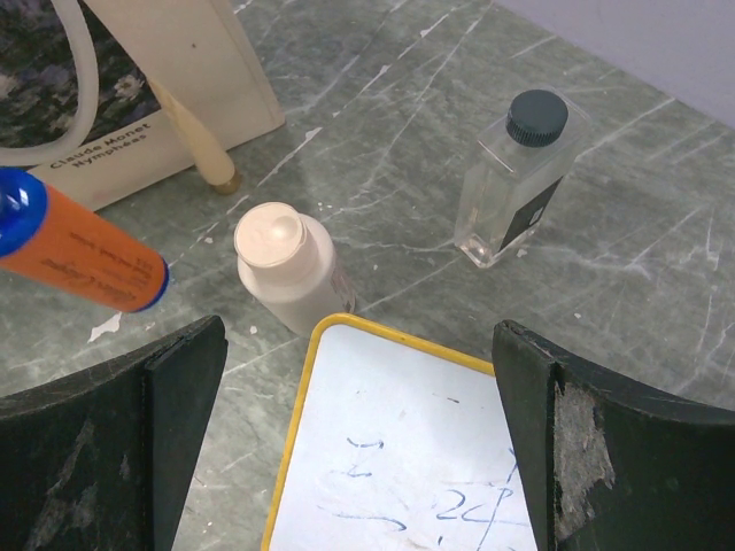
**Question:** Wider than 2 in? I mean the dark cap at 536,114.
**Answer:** no

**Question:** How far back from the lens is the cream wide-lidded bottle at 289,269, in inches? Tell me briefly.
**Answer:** Its depth is about 11.4 in.

